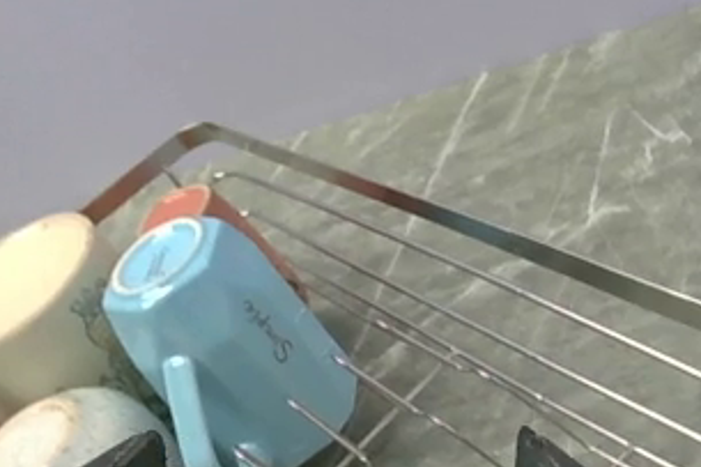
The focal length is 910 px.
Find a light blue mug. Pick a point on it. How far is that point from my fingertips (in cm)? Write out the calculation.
Where the fingertips would meet: at (333, 455), depth ≈ 14.9 cm
Light blue mug: at (219, 334), depth ≈ 38.0 cm
Forward = object depth - fingertip depth = 38.0 - 14.9 = 23.1 cm
Right of the fingertips ≈ -5.6 cm
Down from the fingertips ≈ -2.2 cm
Distance = √(forward² + right² + down²) = √(23.1² + (-5.6)² + (-2.2)²) = 23.9 cm
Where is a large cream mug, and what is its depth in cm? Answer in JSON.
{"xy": [19, 325], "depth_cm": 41.0}
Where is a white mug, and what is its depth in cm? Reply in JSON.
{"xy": [44, 440], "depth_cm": 37.5}
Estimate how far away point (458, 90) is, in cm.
66.3
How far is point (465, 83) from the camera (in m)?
0.663
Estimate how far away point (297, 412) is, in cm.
41.0
